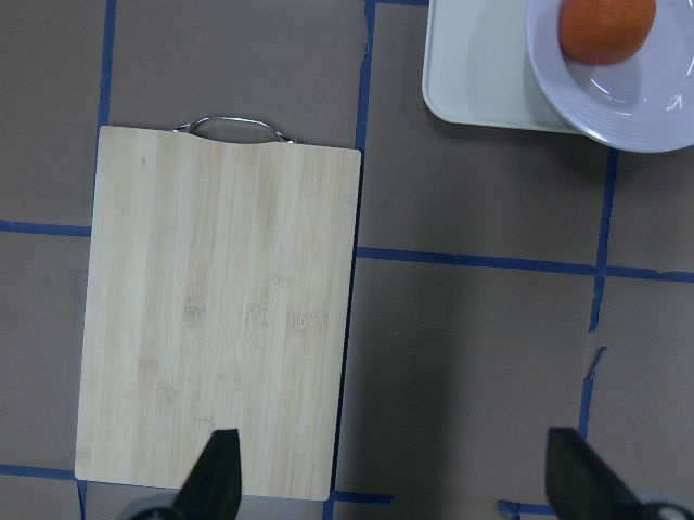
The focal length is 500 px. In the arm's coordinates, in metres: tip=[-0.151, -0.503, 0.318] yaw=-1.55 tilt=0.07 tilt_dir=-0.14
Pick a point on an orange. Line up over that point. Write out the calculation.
Orange: pixel (601, 31)
Spot straight below the gripper: (360, 308)
Error right in the picture ≈ 0.197 m
Error up in the picture ≈ 0.233 m
Picture right, in the arm's axes = (cos(yaw), sin(yaw)) = (cos(-1.55), sin(-1.55)) = (0.021, -1.000)
Picture up, in the arm's axes = (-sin(yaw), cos(yaw)) = (1.000, 0.021)
Move = error right × picture right + error up × picture up = 0.197 × (0.021, -1.000) + 0.233 × (1.000, 0.021) = (0.237, -0.192) m
Goal = tip + move = (-0.151, -0.503) + (0.237, -0.192) = (0.086, -0.695) m
Distance to move = √(0.237² + (-0.192)²) = 0.305 m
Lined up already (within 0.02 m)? 0.305 ≥ 0.02, so no
